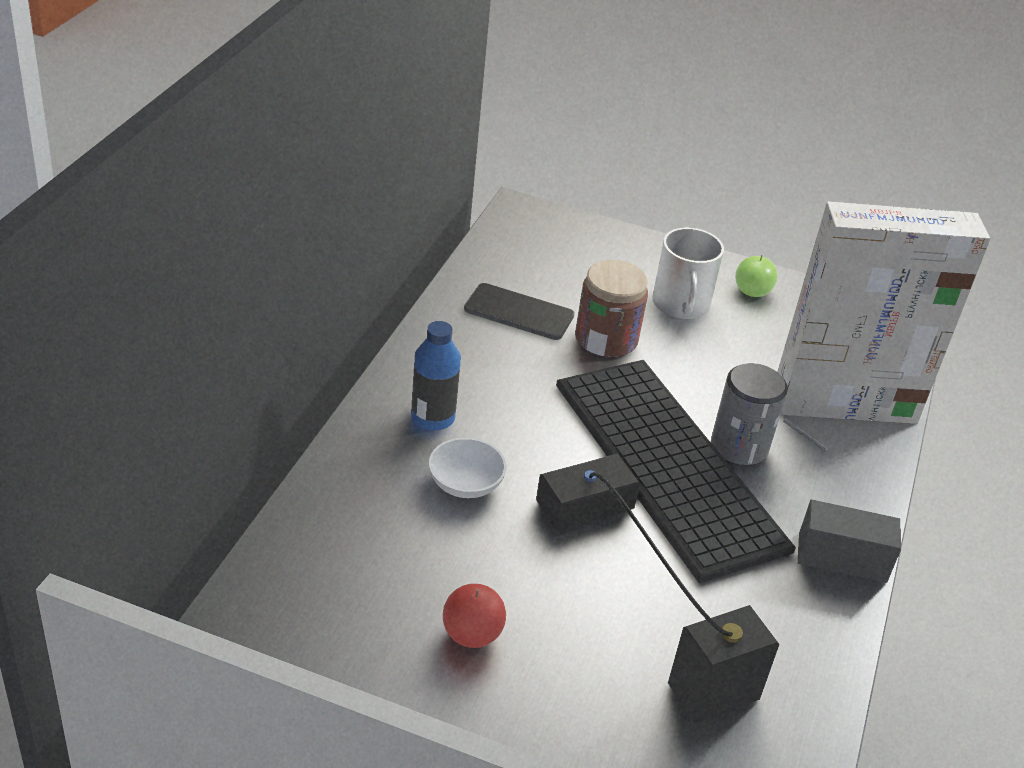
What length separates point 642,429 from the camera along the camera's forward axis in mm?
1674

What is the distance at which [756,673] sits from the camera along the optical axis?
1.35 meters

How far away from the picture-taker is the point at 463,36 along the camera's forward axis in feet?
6.12

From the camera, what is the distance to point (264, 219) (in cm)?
142.7

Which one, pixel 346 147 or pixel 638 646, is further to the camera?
pixel 346 147

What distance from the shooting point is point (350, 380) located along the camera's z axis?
6.067 feet

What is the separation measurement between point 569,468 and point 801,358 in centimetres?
34.4

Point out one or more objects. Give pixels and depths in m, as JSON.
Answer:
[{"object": "can", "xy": [748, 413], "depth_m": 1.608}, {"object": "mug", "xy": [686, 278], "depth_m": 1.841}]

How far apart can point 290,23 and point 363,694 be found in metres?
0.67

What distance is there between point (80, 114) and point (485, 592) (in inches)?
93.99

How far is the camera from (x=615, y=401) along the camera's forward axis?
5.608 feet

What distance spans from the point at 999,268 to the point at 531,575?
2.12 meters

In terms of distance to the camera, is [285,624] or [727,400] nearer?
[285,624]

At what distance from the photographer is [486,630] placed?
1377 millimetres

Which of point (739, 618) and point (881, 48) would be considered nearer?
point (739, 618)

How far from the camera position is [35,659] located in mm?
1241

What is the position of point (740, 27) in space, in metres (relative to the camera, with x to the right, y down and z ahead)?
(0.695, -1.084, 4.099)

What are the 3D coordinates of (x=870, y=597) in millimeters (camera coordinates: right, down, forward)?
(404, 241, 1520)
